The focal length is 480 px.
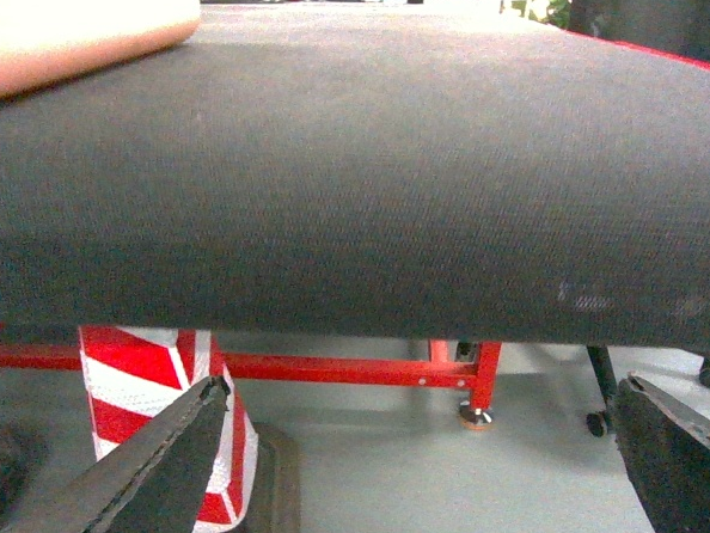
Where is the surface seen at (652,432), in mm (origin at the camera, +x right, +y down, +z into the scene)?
(54, 30, 84)

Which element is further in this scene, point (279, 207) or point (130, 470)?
point (279, 207)

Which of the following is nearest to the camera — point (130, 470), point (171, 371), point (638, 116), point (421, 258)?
point (130, 470)

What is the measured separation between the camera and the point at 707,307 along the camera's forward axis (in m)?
0.162

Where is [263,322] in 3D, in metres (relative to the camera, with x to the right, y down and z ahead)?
(-0.034, 0.021, 0.179)

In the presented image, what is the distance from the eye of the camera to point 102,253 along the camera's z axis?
173 millimetres

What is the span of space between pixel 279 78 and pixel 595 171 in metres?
0.189

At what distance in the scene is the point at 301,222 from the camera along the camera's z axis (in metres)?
0.168

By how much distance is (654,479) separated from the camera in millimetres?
85

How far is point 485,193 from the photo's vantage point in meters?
0.169

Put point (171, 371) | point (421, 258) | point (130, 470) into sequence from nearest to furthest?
point (130, 470) < point (421, 258) < point (171, 371)

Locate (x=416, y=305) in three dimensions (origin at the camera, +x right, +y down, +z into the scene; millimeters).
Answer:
(22, 14, 170)

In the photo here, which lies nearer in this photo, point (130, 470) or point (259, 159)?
point (130, 470)

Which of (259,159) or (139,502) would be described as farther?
(259,159)

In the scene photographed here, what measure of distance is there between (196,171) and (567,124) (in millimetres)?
154

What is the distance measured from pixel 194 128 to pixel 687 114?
8.67 inches

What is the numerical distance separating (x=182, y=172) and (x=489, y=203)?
111 millimetres

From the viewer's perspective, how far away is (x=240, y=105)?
0.749ft

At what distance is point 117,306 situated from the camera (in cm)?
18.0

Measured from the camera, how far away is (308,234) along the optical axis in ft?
0.548

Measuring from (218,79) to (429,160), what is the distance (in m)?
0.159

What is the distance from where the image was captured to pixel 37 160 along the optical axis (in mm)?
186
